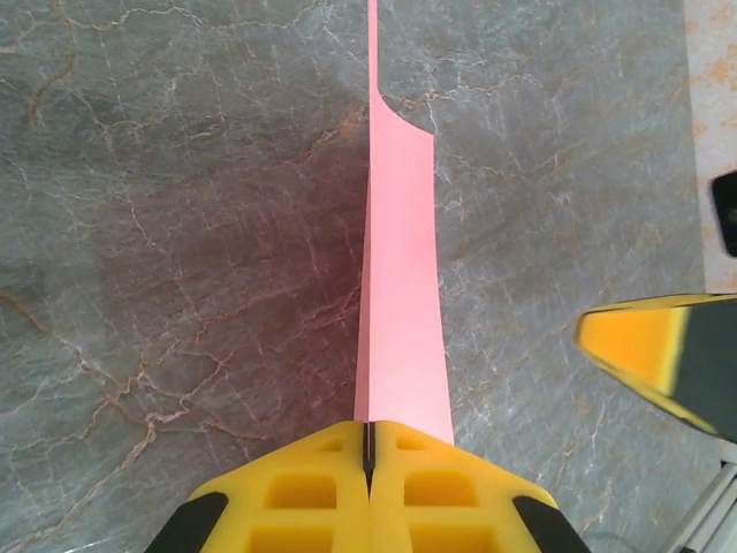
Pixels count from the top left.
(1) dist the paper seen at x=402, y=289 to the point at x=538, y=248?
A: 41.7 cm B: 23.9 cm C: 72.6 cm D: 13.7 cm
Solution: D
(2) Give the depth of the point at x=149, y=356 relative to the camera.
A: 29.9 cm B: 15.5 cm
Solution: B
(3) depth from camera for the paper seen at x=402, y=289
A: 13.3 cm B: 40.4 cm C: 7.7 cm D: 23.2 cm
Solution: D
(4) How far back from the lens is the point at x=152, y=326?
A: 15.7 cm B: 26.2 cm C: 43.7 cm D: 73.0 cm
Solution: A
